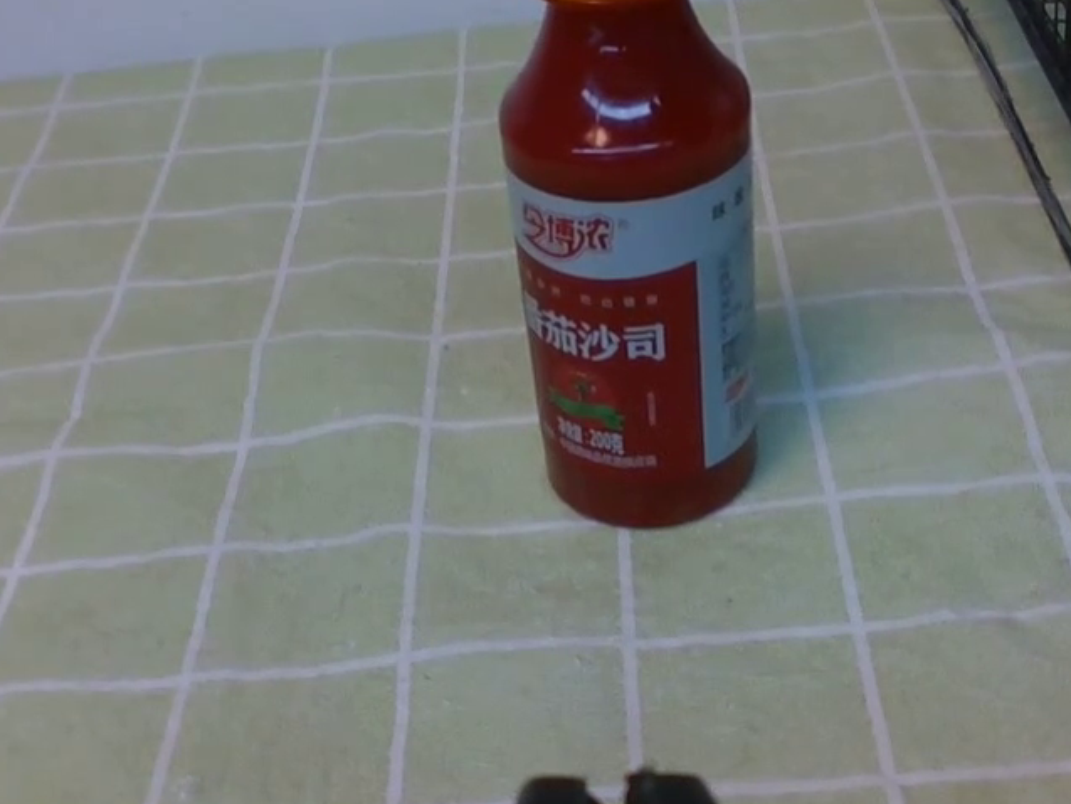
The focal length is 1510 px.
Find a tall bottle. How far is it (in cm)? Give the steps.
Location: (627, 100)
Edges: (511, 210), (756, 197)
Size in the image = √((756 - 511)² + (210 - 197)²) = 245 px
Actual size ≈ 4.9 cm
Distance from the camera = focal length × actual size / size in the image = 1510 × 4.9 / 245 = 30.2 cm
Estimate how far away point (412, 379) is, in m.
0.402
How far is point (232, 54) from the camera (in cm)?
56.6
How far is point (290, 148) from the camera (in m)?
0.507
